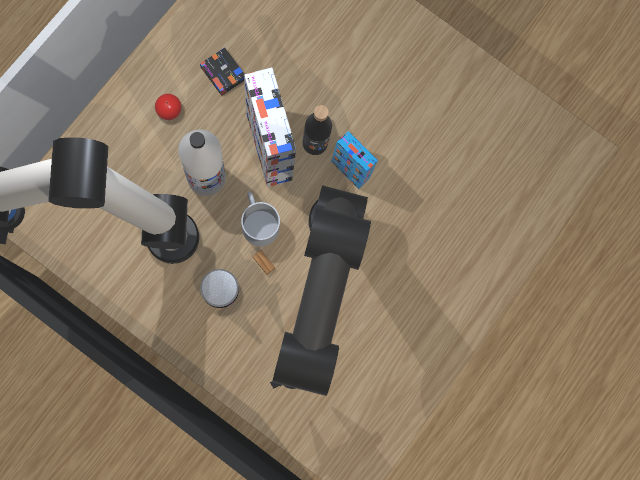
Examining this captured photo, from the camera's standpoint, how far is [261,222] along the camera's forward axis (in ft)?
6.932

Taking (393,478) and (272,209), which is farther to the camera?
(393,478)

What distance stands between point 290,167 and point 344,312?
354 millimetres

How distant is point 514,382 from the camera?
273.2 centimetres

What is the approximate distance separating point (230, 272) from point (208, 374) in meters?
0.232

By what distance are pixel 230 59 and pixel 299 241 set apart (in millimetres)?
457

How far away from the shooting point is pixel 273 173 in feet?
6.630

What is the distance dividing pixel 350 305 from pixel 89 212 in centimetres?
63.1

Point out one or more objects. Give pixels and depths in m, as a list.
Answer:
- bottle [202, 162]: 1.874 m

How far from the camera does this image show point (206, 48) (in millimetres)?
2183

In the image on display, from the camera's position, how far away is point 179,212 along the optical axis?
1.887 meters

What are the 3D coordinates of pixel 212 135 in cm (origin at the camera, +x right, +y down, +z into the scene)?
(-22.1, -21.5, 189.6)

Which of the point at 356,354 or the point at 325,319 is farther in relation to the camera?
the point at 356,354

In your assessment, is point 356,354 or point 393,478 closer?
point 356,354

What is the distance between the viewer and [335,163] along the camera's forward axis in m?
2.132

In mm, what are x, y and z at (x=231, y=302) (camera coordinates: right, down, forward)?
(-197, 139, 2049)

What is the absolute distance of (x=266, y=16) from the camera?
2206mm

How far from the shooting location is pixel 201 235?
2.103 meters
